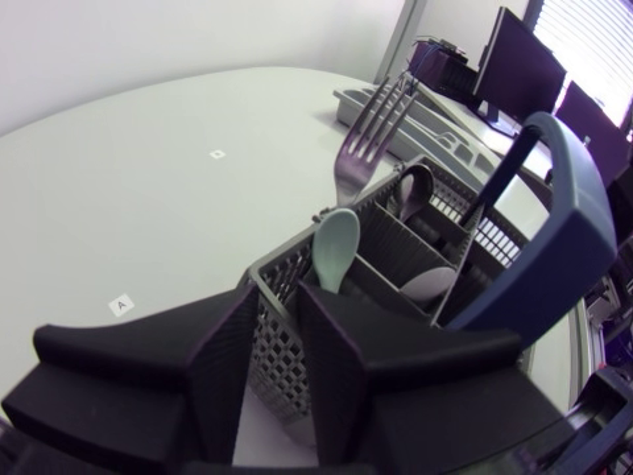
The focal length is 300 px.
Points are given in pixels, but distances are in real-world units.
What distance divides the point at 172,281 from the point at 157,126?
0.262 meters

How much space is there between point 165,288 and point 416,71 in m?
1.489

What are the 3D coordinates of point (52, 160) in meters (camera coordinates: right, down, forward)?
(-0.322, -0.090, 0.251)

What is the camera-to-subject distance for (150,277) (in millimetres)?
218

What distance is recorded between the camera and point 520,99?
1.089 meters

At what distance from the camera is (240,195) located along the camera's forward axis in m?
0.320

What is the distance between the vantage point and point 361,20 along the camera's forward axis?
93.6cm

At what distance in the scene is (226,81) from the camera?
1.773 ft

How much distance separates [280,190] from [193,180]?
0.103 m

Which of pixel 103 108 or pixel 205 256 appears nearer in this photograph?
pixel 205 256

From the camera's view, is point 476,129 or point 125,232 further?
point 476,129

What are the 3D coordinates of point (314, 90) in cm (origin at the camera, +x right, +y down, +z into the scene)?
(0.3, -34.7, 64.9)

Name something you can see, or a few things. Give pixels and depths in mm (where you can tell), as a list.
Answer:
- pale green spoon (332, 248)
- dark spoon (412, 191): 247 mm
- wall (280, 345)

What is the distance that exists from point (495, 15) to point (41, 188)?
2421 millimetres

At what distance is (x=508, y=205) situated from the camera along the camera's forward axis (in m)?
0.584

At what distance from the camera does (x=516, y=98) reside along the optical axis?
1.080m

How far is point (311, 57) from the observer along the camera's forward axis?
0.852 meters

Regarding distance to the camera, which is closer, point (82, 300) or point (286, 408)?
point (286, 408)
